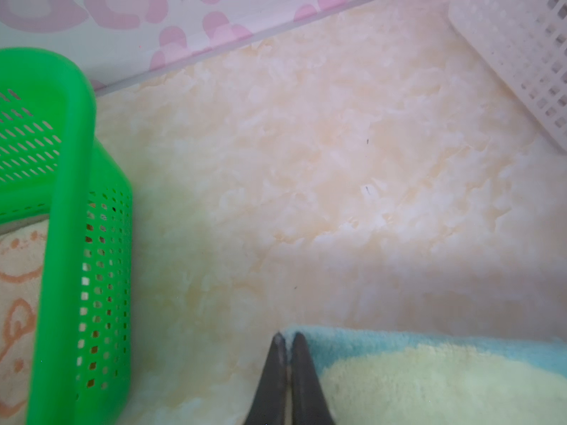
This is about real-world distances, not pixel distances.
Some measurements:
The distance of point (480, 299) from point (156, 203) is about 27.4 centimeters.
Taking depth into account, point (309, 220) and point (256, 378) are 11.6 centimeters apart.
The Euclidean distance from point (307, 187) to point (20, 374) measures 22.4 centimeters.
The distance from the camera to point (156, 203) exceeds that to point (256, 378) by 5.2 centimeters.
